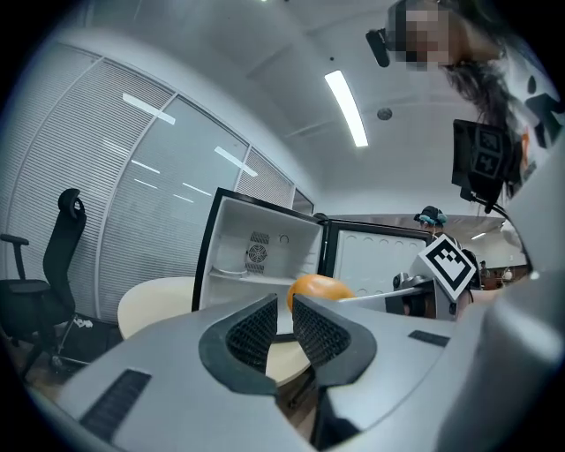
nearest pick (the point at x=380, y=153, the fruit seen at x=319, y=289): The fruit seen at x=319, y=289.
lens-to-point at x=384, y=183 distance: 2.27 meters.
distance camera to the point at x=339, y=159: 2.81 meters.
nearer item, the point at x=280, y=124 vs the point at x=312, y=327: The point at x=312, y=327.
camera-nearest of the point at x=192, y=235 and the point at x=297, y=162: The point at x=192, y=235.
